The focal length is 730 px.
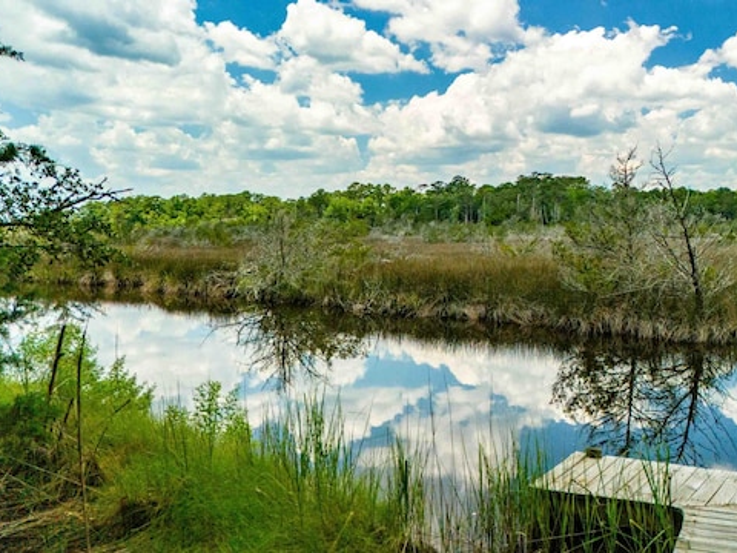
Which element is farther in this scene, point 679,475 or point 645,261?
point 645,261

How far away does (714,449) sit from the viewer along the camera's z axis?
8491 mm

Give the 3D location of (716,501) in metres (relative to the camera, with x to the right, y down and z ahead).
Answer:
(2.35, 1.52, 4.92)

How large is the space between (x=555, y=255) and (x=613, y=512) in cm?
1368

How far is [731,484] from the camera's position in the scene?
529 centimetres

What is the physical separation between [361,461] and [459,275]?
12.2 metres

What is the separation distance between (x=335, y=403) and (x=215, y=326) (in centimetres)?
812

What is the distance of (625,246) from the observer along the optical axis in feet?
49.3

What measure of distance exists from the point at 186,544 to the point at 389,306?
14026 mm

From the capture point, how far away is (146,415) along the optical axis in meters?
6.95

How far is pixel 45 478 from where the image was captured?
5.49 metres

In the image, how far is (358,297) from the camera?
62.9ft

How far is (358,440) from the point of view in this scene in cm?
777

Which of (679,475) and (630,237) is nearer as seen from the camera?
(679,475)

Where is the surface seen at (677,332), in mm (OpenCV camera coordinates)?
(6065, 1098, 14248)

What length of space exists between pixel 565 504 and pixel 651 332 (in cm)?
1062

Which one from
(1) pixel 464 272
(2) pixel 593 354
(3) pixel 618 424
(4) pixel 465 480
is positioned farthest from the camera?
(1) pixel 464 272

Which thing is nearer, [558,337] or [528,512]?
[528,512]

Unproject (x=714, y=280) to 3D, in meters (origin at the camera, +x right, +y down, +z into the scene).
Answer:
(6.88, 0.08, 14.44)

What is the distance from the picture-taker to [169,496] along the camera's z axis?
5072mm

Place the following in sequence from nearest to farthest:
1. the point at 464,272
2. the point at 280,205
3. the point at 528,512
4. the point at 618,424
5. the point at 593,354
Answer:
the point at 528,512 < the point at 618,424 < the point at 593,354 < the point at 464,272 < the point at 280,205

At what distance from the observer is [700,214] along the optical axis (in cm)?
1564

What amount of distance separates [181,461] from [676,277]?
39.2ft
